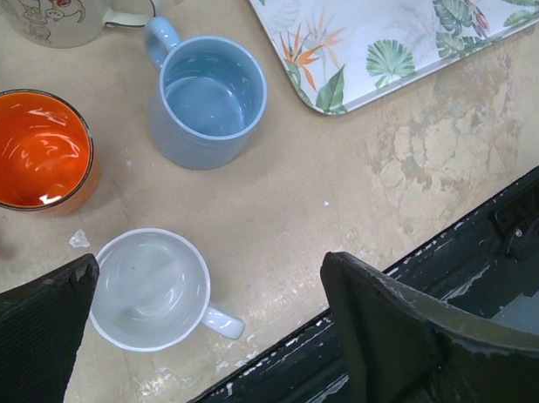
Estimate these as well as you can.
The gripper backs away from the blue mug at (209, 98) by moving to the right.
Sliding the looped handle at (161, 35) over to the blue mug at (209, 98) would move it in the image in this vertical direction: down.
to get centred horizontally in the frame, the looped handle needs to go right.
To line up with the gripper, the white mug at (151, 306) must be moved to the right in this image.
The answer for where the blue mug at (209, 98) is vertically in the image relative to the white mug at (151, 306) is up.
